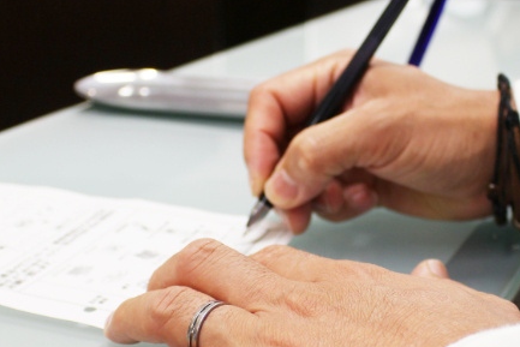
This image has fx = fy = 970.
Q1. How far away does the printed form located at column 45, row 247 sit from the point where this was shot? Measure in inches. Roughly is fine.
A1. about 16 inches

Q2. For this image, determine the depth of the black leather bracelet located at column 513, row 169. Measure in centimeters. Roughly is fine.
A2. about 43 centimeters

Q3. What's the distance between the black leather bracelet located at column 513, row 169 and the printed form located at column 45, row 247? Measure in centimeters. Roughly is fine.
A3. about 21 centimeters

